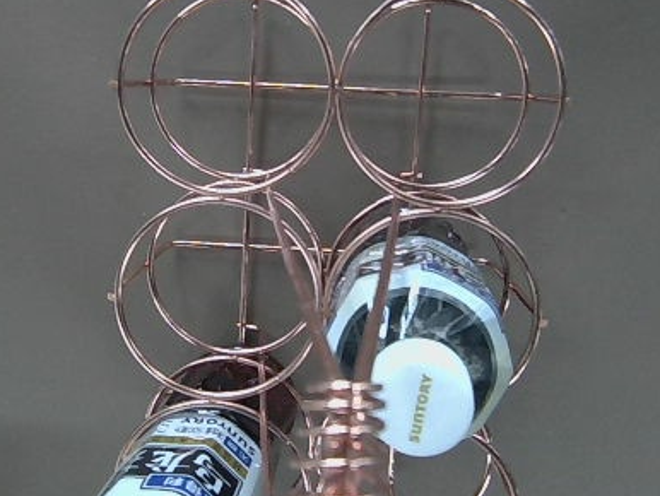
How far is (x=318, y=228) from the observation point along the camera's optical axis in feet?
1.438

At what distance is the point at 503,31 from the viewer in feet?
1.381

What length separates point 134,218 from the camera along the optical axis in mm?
435

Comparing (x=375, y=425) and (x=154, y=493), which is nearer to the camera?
(x=375, y=425)

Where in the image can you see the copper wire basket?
(228, 82)

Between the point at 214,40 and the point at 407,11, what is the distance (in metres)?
0.103

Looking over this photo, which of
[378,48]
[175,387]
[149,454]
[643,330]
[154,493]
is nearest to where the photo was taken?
[154,493]

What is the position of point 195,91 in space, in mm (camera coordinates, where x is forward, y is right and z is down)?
(424, -72, -85)

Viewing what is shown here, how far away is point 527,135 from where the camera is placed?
17.04 inches

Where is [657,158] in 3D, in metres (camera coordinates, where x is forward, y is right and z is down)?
(0.436, 0.172, -0.048)

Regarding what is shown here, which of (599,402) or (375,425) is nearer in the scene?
(375,425)

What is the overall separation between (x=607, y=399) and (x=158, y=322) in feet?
0.833

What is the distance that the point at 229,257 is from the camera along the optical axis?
0.440 metres

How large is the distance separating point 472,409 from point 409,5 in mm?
234

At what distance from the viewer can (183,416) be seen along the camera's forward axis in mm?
355

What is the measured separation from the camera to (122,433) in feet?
1.496

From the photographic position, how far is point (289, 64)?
423 mm

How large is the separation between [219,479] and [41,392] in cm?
18.6
